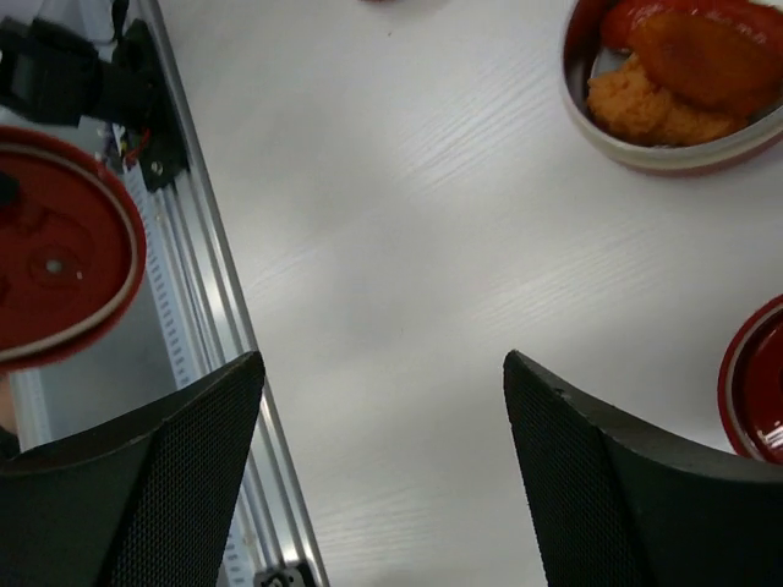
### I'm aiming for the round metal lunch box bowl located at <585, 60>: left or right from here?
Right

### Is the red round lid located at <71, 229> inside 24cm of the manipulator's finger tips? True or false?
True

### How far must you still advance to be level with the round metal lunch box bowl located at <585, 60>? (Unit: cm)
17.5cm

